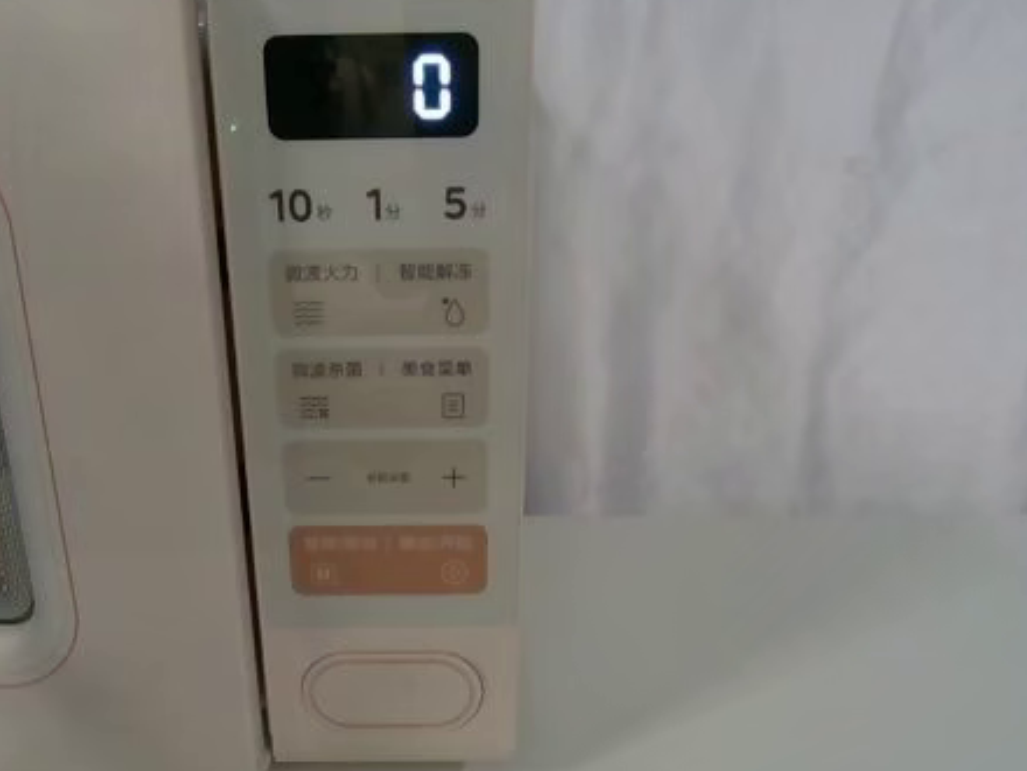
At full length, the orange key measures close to 0.058 m.
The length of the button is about 0.057 m.
